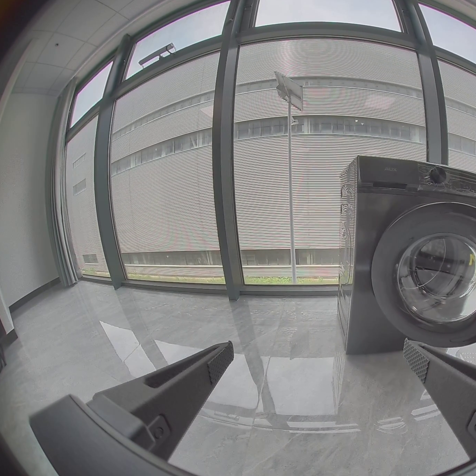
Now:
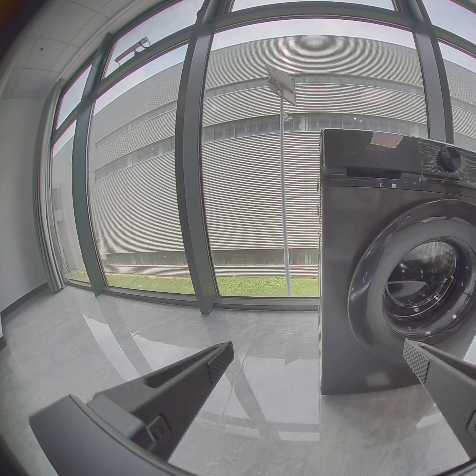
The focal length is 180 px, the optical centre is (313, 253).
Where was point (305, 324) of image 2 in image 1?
[326, 306]
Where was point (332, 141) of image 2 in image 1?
[365, 163]
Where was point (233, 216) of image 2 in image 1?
[261, 213]
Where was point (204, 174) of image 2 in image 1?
[235, 176]
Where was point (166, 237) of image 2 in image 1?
[196, 231]
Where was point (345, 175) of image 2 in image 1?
[371, 186]
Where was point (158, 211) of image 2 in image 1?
[189, 208]
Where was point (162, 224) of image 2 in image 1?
[193, 219]
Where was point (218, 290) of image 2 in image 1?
[243, 279]
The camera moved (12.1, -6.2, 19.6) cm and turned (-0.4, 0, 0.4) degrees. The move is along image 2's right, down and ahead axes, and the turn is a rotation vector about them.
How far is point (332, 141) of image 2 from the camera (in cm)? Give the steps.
Match in image 1: (365, 163)
Lens distortion: too large to triangulate
Depth ≈ 32.9 cm
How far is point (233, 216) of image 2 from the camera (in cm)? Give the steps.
Match in image 1: (261, 213)
Lens distortion: too large to triangulate
Depth ≈ 102.7 cm
